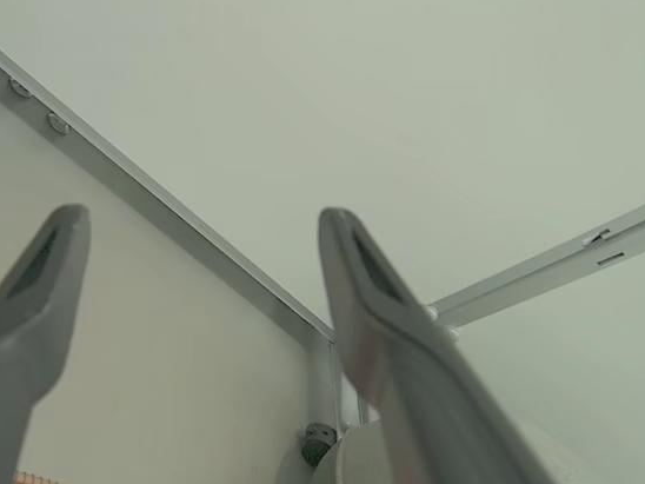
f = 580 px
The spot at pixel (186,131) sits 0.774 metres from the camera.
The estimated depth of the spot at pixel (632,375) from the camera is 1.129 metres.
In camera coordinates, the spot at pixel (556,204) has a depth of 0.883 metres.
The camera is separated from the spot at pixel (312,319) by 1.026 metres.
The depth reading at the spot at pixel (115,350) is 0.713 metres.
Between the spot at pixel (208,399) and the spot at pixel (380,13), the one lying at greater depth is the spot at pixel (208,399).
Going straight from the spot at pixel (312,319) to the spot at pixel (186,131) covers 0.418 metres.
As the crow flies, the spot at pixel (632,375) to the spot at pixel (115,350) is 0.901 metres.
